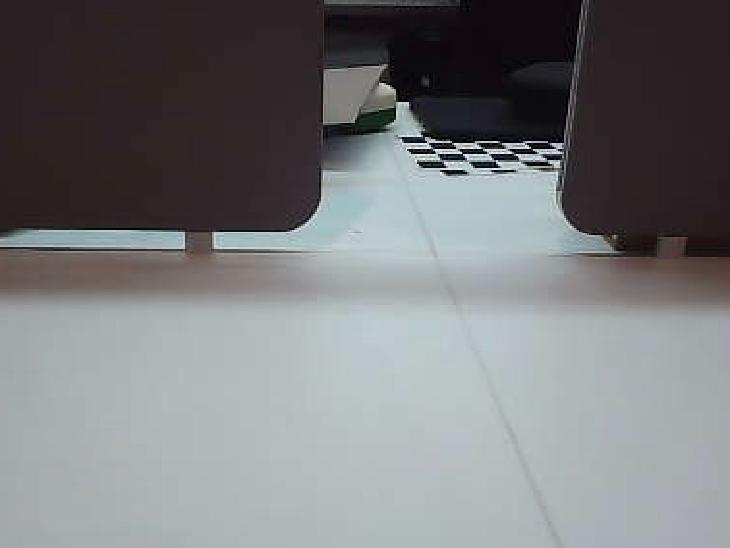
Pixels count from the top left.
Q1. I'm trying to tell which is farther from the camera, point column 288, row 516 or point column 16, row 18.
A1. Point column 16, row 18

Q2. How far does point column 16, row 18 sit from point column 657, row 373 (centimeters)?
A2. Roughly 50.8 cm

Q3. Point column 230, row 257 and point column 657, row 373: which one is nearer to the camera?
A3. Point column 657, row 373

